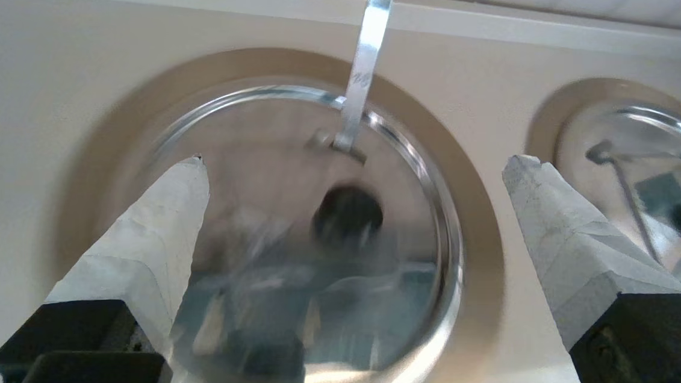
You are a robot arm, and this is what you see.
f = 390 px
(1) Can you measure the knob at (348,215) to the spot at (326,236)? (in centimetres)
Solution: 2.3
(2) Compare the spot at (495,129) with the spot at (379,285): which one is closer to the camera?
Solution: spot at (379,285)
(3) Please give distance of the spot at (195,60) from the spot at (298,373). (in centimetres)
Solution: 23.9
